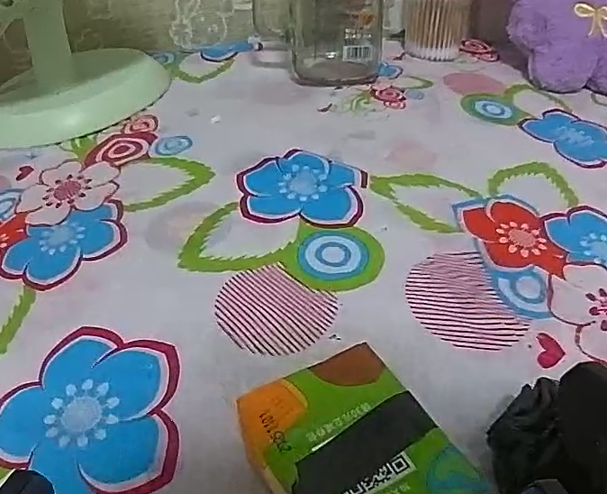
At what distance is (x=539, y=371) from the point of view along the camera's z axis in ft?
0.691

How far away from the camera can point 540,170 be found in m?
0.337

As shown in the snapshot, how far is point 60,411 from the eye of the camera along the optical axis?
0.198 meters

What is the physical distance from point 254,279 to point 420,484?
13.2 centimetres

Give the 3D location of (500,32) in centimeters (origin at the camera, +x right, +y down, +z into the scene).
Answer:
(20.3, -22.6, 52.0)

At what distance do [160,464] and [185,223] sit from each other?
0.145 meters

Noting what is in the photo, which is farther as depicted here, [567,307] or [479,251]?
[479,251]

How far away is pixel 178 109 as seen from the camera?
41.6 centimetres

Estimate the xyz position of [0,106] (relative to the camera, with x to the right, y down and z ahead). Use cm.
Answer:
(-25.0, -12.4, 40.5)

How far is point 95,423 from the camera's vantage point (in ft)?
0.637

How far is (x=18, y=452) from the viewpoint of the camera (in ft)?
0.598

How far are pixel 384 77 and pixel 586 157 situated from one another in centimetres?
18.3

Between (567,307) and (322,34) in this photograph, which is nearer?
(567,307)

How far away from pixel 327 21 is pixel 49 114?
22.3 cm

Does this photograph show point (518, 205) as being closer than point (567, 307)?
No

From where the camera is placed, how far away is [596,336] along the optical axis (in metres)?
0.225

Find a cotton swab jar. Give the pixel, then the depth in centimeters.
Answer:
(433, 15), 47.6 centimeters

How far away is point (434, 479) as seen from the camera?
0.152 metres

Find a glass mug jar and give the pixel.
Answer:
[333, 3]
